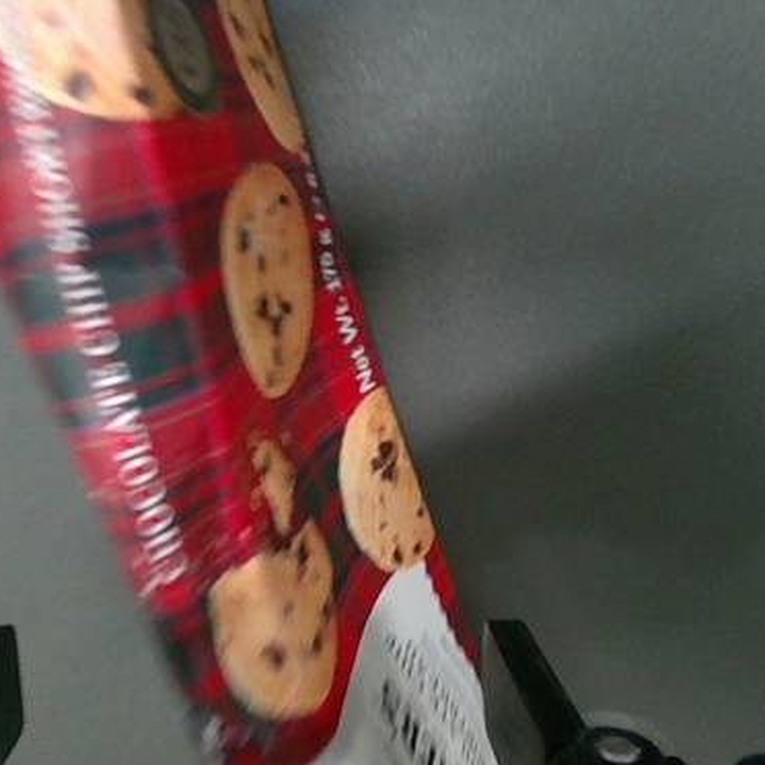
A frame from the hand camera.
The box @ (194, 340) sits 6.7 cm from the gripper's fingertips.
